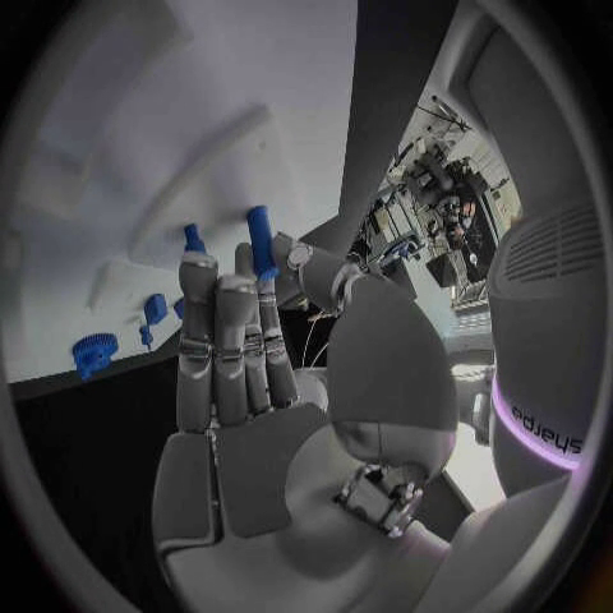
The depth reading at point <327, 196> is 16.2cm.
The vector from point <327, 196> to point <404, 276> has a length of 138.4cm.
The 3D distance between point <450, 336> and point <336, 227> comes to 406.8cm.
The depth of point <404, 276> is 126.9cm.
